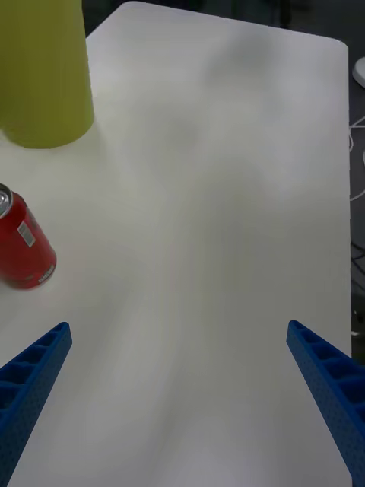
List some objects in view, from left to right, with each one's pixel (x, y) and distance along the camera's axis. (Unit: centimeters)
1. red soda can: [27, 259]; 30.5 cm
2. yellow-green cylindrical container: [46, 91]; 40.8 cm

